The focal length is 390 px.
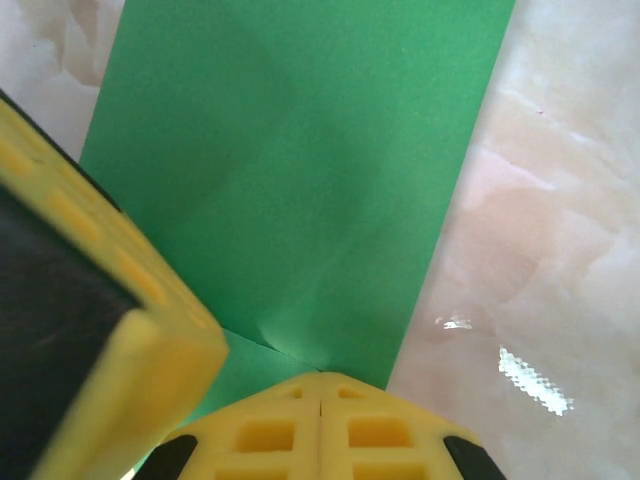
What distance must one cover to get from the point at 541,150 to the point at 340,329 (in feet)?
0.201

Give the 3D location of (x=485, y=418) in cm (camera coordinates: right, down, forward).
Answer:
(3.8, 4.0, 9.0)

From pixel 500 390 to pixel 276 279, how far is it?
2.29 inches

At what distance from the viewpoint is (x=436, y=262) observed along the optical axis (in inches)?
3.59

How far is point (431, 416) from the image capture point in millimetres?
69

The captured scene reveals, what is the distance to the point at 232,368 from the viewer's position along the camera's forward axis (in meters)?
0.098

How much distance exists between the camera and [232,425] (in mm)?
68

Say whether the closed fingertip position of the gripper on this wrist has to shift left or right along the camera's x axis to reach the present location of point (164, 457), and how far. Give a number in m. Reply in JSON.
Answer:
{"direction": "left", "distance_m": 0.024}

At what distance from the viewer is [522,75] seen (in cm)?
8.8

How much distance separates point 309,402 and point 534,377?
0.172 feet

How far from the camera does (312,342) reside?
9.5cm

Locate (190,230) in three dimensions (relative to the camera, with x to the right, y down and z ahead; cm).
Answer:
(-3.3, -0.3, 9.9)

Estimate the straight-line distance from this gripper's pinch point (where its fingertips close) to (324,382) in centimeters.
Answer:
1.1

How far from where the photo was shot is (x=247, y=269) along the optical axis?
3.84 inches

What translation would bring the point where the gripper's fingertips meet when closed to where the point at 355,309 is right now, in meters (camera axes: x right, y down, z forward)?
(0.008, -0.020, 0.001)

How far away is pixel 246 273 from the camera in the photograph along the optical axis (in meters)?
0.098

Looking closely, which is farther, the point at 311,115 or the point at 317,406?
the point at 311,115

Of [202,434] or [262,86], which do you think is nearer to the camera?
[202,434]

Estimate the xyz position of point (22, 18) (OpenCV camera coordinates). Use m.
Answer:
(-0.080, -0.061, 0.105)

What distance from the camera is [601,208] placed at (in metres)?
0.086

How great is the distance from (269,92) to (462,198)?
0.053 meters

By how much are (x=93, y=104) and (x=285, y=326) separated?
0.253 ft

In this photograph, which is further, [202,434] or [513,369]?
[513,369]

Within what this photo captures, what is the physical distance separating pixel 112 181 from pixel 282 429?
0.076 m
